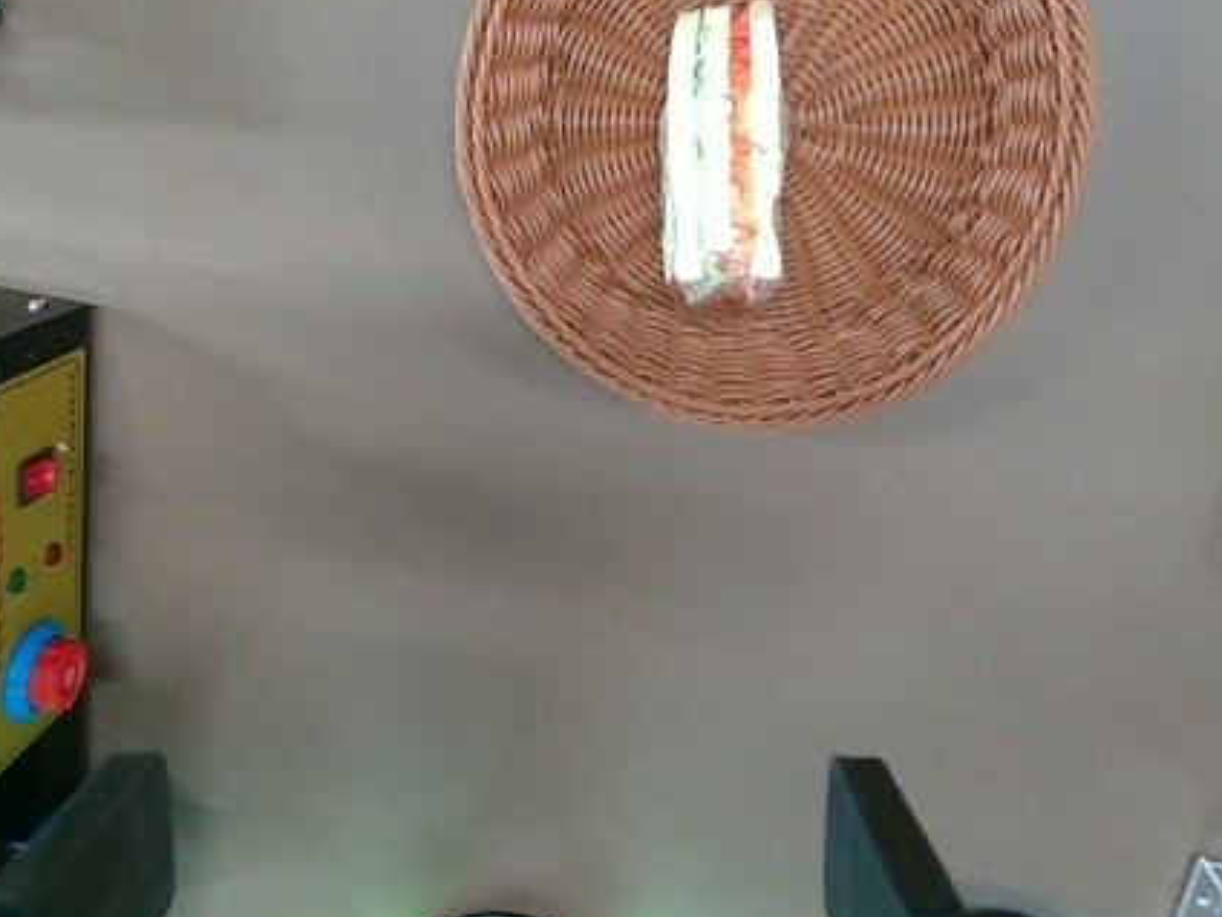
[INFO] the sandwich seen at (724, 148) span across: 5 centimetres.
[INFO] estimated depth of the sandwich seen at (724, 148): 49 centimetres.
